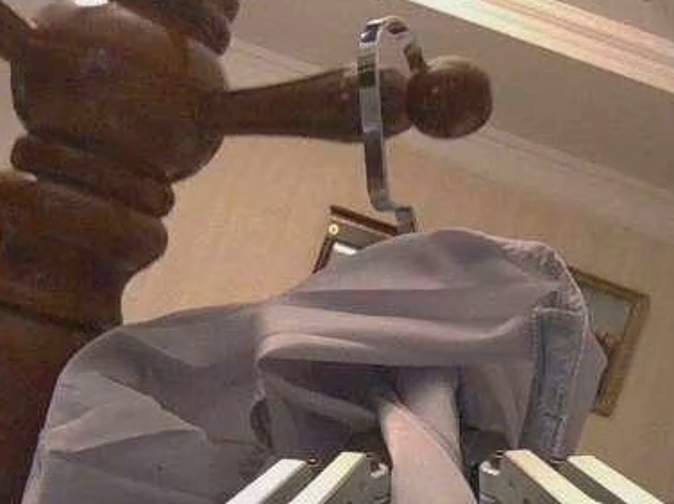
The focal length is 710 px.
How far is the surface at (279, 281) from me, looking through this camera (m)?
3.289m

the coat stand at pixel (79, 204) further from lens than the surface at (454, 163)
no

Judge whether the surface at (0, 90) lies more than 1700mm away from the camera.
yes

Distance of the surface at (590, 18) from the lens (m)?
2.393m

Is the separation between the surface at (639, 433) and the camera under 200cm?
no

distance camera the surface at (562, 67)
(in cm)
257.2cm

